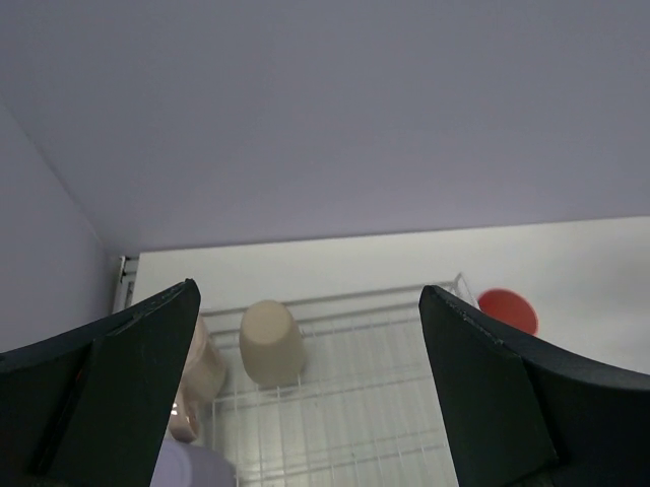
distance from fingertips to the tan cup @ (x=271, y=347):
28.3 cm
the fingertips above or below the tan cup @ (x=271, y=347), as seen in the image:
Above
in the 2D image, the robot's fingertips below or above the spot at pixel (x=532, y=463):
Above
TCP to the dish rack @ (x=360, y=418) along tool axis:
7.3 cm
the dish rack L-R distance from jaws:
Right by 5.2 cm
